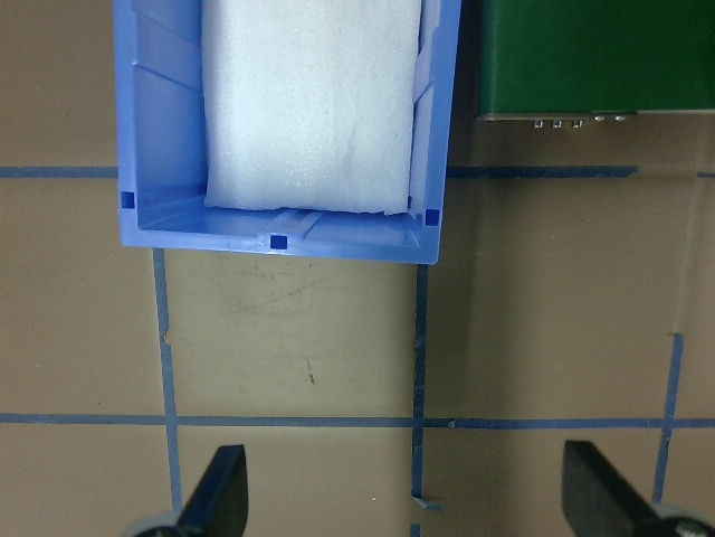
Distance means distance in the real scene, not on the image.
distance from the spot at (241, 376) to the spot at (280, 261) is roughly 0.120 meters
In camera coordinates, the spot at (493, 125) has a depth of 0.445 meters.
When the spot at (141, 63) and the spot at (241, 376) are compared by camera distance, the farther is the spot at (241, 376).
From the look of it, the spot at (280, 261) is 0.473 meters from the camera.
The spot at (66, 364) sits 0.498 meters from the camera.
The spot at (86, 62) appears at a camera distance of 0.438 meters.
